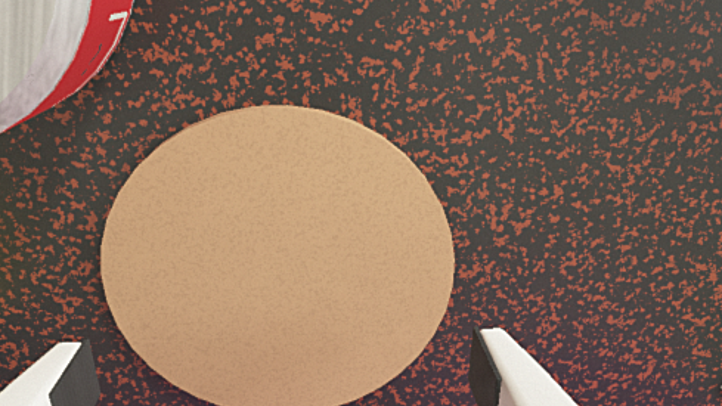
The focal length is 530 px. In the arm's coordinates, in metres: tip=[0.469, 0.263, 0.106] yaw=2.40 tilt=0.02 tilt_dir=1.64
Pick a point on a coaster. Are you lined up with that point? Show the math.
Coaster: pixel (278, 260)
Where the gripper would land: (288, 301)
Error right in the image ≈ -0.002 m
Error up in the image ≈ 0.014 m
Image right, in the arm's axes = (cos(yaw), sin(yaw)) = (cos(2.40), sin(2.40)) = (-0.737, 0.675)
Image up, in the arm's axes = (-sin(yaw), cos(yaw)) = (-0.675, -0.737)
Move = error right · image right + error up · image up = -0.002 · (-0.737, 0.675) + 0.014 · (-0.675, -0.737) = (-0.008, -0.012) m
Target = tip + move = (0.469, 0.263) + (-0.008, -0.012) = (0.461, 0.251) m
Distance to move = √((-0.008)² + (-0.012)²) = 0.014 m
Lined up (within 0.02 m)? 0.014 < 0.02, so yes
